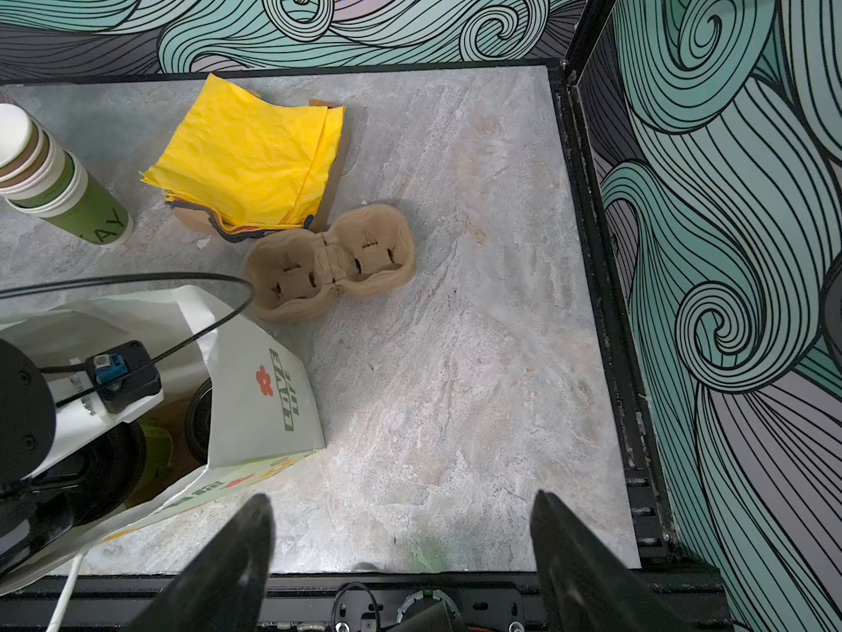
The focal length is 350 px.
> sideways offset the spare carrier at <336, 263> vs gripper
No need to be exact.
78 millimeters left
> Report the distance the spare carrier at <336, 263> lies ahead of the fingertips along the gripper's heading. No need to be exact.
362 millimeters
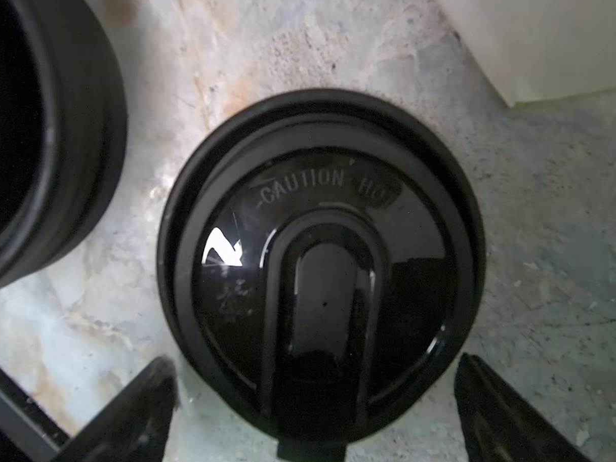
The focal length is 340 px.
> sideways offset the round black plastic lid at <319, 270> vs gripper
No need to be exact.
2 millimeters right
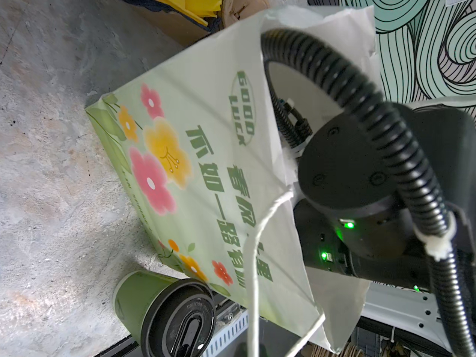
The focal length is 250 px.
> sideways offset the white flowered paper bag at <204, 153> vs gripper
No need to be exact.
27 millimeters left
